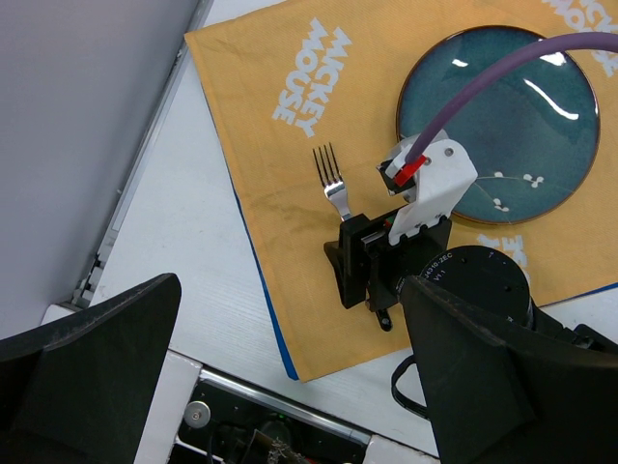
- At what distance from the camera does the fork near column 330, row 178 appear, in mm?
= 420
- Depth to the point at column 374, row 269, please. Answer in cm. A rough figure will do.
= 30
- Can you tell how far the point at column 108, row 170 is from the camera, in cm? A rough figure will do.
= 44
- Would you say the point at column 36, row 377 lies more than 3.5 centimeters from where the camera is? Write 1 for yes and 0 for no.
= 1
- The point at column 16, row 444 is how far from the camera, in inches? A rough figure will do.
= 3
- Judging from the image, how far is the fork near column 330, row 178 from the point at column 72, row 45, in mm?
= 269
